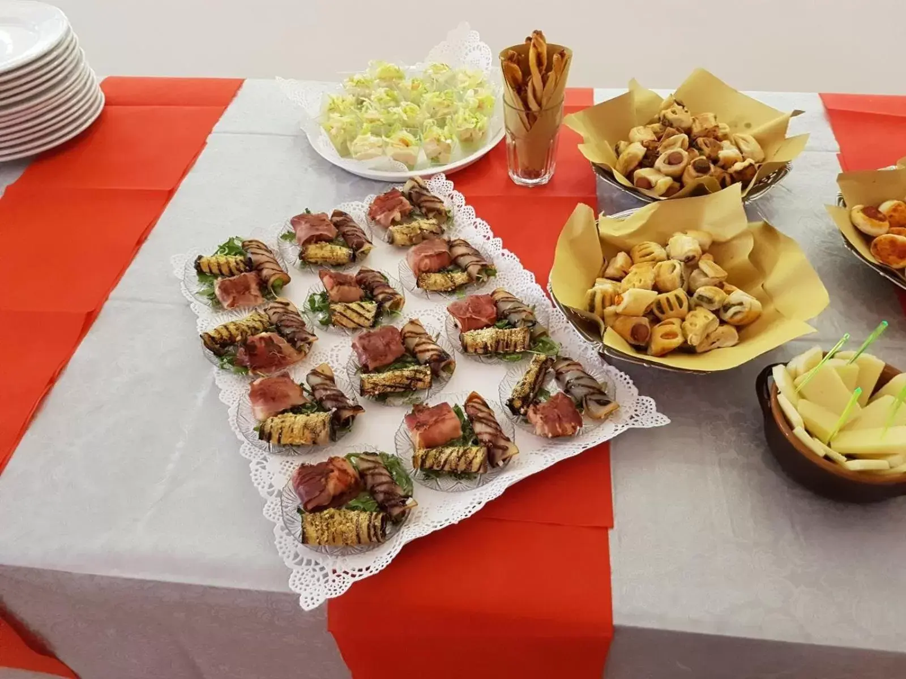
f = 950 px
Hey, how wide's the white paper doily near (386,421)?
about 36.8 centimetres
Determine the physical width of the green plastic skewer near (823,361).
about 0.5 centimetres
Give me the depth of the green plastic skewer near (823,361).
about 91.5 centimetres
